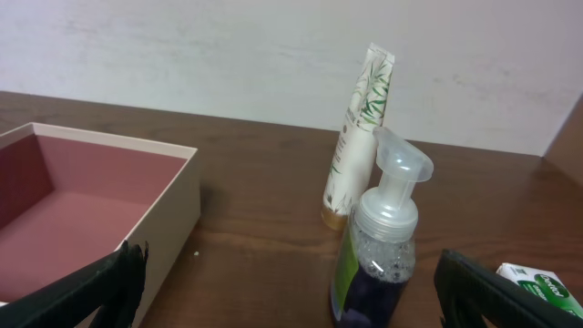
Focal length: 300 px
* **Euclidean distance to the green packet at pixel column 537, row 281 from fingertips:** 32 cm.
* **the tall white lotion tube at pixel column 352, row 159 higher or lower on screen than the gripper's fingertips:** Higher.
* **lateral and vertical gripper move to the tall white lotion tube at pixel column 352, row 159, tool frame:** 7 cm to the right, 5 cm down.
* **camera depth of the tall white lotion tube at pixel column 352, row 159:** 31 cm.
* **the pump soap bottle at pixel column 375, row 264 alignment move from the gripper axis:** 6 cm to the right, 7 cm down.
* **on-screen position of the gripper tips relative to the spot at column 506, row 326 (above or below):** Above.
